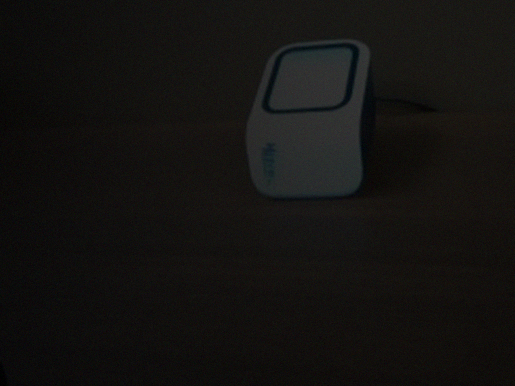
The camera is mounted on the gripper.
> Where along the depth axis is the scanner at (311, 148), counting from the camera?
509 millimeters
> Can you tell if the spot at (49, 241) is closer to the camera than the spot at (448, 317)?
no
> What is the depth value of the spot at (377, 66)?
627 millimeters
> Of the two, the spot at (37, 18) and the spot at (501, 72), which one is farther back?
the spot at (37, 18)
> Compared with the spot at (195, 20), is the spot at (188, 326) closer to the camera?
yes
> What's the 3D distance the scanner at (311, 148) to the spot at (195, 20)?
232 millimeters
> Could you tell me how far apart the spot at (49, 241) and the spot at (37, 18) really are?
286 millimeters
